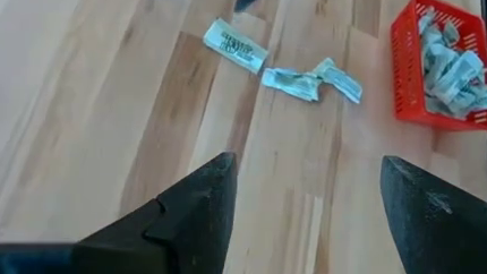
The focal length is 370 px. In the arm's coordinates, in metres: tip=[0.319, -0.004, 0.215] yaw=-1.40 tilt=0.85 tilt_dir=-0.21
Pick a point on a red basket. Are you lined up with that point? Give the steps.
Red basket: pixel (410, 111)
Going straight down, the gripper lands at: (189, 238)
Offset right in the picture ≈ 0.213 m
Offset up in the picture ≈ 0.133 m
Picture right, in the arm's axes = (cos(yaw), sin(yaw)) = (cos(-1.40), sin(-1.40)) = (0.170, -0.985)
Picture up, in the arm's axes = (-sin(yaw), cos(yaw)) = (0.985, 0.170)
Move = offset right × picture right + offset up × picture up = 0.213 × (0.170, -0.985) + 0.133 × (0.985, 0.170) = (0.167, -0.187) m
Target = tip + move = (0.319, -0.004) + (0.167, -0.187) = (0.486, -0.191) m
Distance to move = √(0.167² + (-0.187)²) = 0.251 m
Lined up (within 0.02 m)? 0.251 ≥ 0.02, so no
